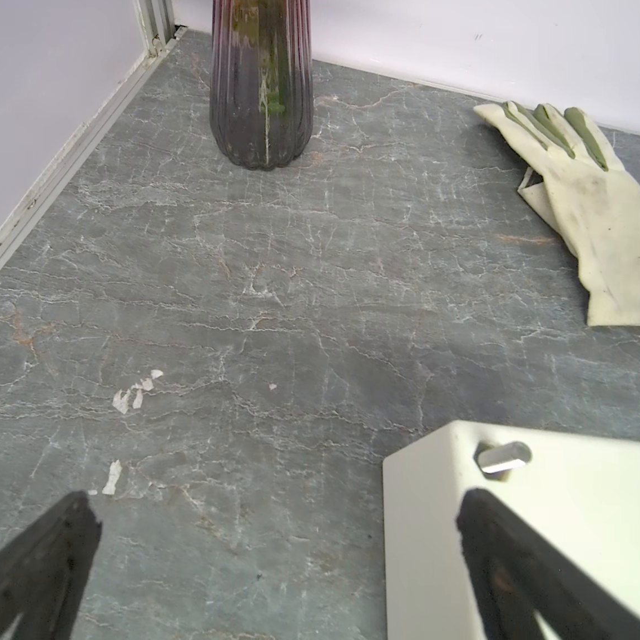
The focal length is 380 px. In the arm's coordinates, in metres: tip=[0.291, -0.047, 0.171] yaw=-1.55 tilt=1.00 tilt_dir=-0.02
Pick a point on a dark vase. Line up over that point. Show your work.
Dark vase: pixel (262, 52)
Spot straight below the gripper: (254, 527)
Offset right in the image ≈ -0.001 m
Offset up in the image ≈ 0.312 m
Image right, in the arm's axes = (cos(yaw), sin(yaw)) = (cos(-1.55), sin(-1.55)) = (0.021, -1.000)
Image up, in the arm's axes = (-sin(yaw), cos(yaw)) = (1.000, 0.021)
Move = offset right · image right + offset up · image up = -0.001 · (0.021, -1.000) + 0.312 · (1.000, 0.021) = (0.312, 0.008) m
Target = tip + move = (0.291, -0.047) + (0.312, 0.008) = (0.603, -0.039) m
Length of the move = √(0.312² + 0.008²) = 0.312 m
Lined up before the move (within 0.02 m)? 0.312 ≥ 0.02, so no
